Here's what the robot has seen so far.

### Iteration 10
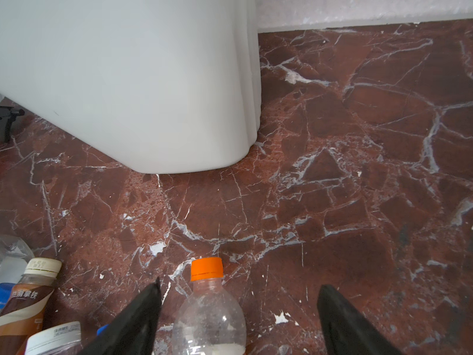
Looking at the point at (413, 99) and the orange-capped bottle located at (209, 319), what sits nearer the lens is the orange-capped bottle located at (209, 319).

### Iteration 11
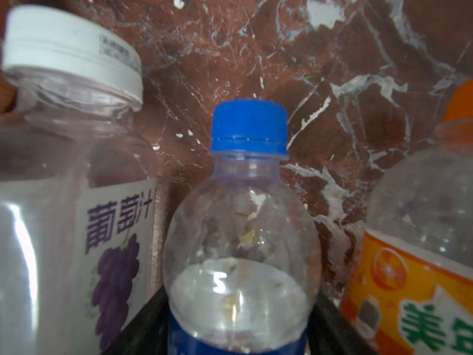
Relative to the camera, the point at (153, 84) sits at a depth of 11cm.

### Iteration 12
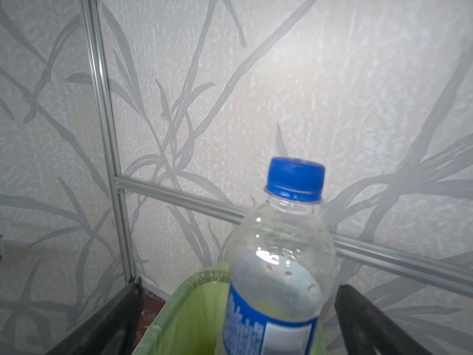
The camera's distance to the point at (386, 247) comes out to 37cm.
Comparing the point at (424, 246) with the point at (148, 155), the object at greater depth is the point at (148, 155).

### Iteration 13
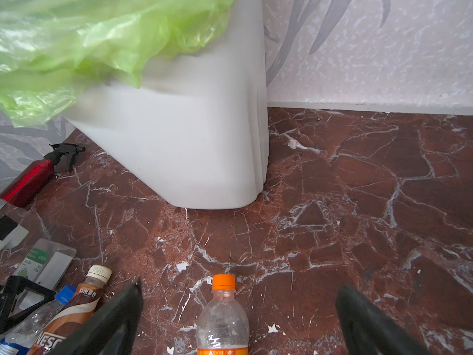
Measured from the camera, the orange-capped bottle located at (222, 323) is 22cm away.
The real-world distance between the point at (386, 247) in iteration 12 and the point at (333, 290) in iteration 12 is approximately 15cm.
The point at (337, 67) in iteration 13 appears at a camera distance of 41cm.

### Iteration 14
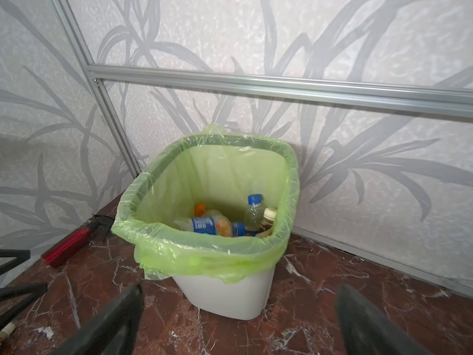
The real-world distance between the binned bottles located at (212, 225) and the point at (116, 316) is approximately 34cm.
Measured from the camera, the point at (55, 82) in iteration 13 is 13cm away.
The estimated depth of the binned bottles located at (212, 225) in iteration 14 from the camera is 41cm.
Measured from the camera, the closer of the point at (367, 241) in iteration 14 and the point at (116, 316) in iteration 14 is the point at (116, 316) in iteration 14.
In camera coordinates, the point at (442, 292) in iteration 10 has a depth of 17cm.
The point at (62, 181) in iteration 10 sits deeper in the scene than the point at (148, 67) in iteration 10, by 21cm.
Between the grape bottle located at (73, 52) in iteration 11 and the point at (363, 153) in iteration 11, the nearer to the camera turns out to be the grape bottle located at (73, 52) in iteration 11.
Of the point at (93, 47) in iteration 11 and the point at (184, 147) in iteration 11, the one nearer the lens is the point at (93, 47) in iteration 11.
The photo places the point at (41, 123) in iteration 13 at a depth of 15cm.
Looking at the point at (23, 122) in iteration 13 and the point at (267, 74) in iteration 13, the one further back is the point at (267, 74) in iteration 13.
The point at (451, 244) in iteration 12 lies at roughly 33cm from the camera.
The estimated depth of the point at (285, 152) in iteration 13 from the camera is 40cm.
